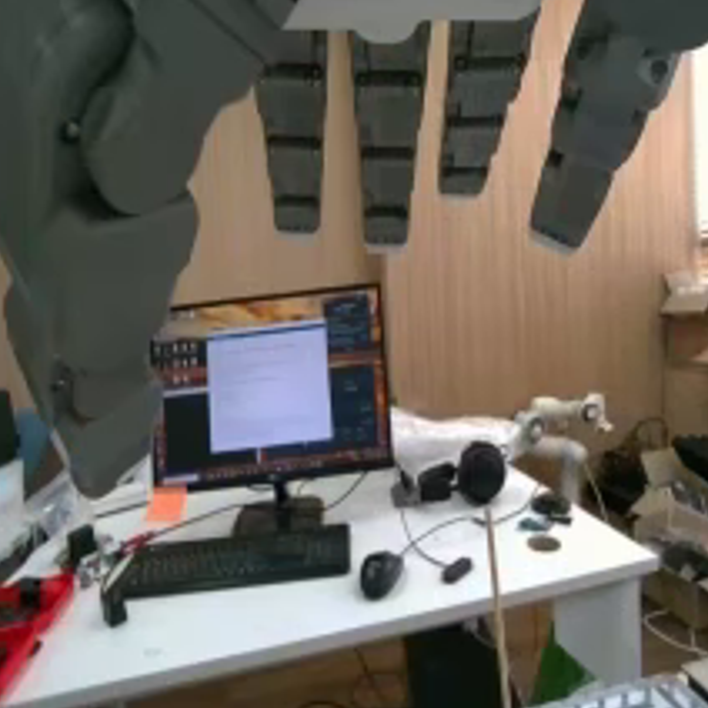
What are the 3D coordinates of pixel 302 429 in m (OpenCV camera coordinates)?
(-0.117, 0.128, 1.041)

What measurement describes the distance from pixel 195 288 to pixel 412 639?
6.979ft

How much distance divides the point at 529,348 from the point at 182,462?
235.9 centimetres

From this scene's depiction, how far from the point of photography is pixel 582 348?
115.51 inches

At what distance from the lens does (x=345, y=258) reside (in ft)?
9.288

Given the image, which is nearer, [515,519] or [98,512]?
[515,519]

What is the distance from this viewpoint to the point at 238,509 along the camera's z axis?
1.135 m

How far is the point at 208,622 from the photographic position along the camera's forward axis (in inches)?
28.84

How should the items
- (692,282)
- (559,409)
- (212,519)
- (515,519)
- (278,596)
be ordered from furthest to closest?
(692,282) → (559,409) → (212,519) → (515,519) → (278,596)

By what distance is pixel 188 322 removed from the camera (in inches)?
41.53

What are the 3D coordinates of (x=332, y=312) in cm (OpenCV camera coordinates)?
(-5.0, -7.3, 106.3)

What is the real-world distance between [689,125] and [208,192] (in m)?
3.192

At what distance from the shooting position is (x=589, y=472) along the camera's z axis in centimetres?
295.4

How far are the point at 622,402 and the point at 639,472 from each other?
36.7 centimetres

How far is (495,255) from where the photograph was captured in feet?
9.161

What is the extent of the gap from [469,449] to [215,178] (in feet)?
7.179

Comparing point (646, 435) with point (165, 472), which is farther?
point (646, 435)

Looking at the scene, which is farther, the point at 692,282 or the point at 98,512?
the point at 692,282

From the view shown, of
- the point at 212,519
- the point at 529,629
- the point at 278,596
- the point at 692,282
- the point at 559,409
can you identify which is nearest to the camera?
the point at 278,596

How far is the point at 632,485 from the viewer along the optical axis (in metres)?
2.857

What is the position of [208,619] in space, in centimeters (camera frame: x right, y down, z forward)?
(-23.6, 32.5, 74.1)

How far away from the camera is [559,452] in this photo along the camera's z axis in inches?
100.98

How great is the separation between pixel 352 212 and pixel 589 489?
6.782 ft
